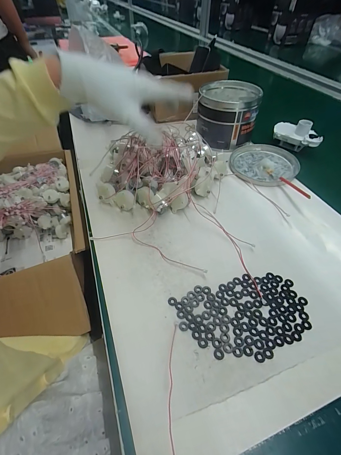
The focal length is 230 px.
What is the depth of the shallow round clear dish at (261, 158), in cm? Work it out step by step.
Endpoints: (228, 160), (300, 168)
Physical size ~ 14.6 cm
Apparent size = sqrt((300 - 228)**2 + (168 - 160)**2) = 72 px
Depth = focal length * physical size / apparent size = 230 * 14.6 / 72 = 46.6 cm
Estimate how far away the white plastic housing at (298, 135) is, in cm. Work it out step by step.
Endpoints: (273, 139), (317, 134)
Physical size ~ 9.7 cm
Apparent size = sqrt((317 - 273)**2 + (139 - 134)**2) = 44 px
Depth = focal length * physical size / apparent size = 230 * 9.7 / 44 = 50.7 cm
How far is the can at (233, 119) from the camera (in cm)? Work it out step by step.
Endpoints: (230, 79), (230, 151)
Physical size ~ 15.9 cm
Apparent size = 151 - 79 = 72 px
Depth = focal length * physical size / apparent size = 230 * 15.9 / 72 = 50.8 cm
